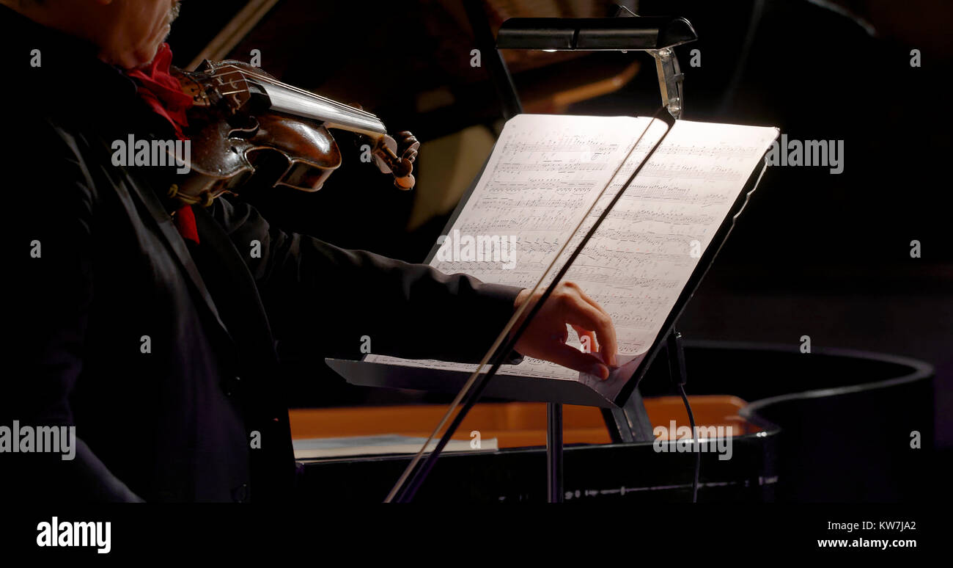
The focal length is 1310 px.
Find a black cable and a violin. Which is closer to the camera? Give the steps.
Black cable: pixel (693, 443), depth ≈ 171.5 cm
Violin: pixel (272, 133), depth ≈ 135.0 cm
Compare the depths: 135.0 < 171.5
Closer: violin
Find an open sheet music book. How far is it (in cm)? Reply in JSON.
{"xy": [619, 248], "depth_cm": 139.3}
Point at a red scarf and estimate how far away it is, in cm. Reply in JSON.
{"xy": [171, 111], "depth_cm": 123.6}
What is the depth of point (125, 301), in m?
1.164
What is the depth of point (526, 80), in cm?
236.3
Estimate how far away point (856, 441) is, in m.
2.171
